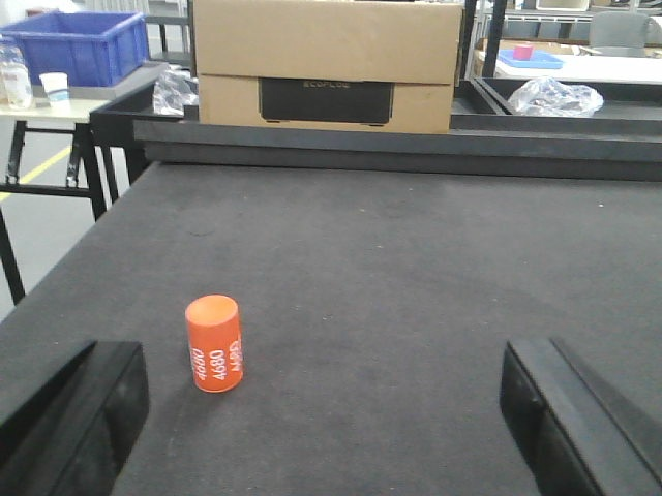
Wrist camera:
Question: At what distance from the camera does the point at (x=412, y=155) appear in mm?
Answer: 925 millimeters.

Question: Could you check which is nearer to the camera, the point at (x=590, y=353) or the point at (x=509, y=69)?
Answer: The point at (x=590, y=353).

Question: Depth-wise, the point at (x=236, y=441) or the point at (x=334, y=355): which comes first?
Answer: The point at (x=236, y=441).

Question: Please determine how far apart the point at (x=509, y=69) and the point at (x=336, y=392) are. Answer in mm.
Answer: 1789 millimeters.

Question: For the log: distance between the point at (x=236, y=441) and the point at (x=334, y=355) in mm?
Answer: 132 millimeters.

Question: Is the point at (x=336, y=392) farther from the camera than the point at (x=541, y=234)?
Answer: No.

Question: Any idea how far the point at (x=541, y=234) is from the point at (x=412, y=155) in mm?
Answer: 273 millimeters.

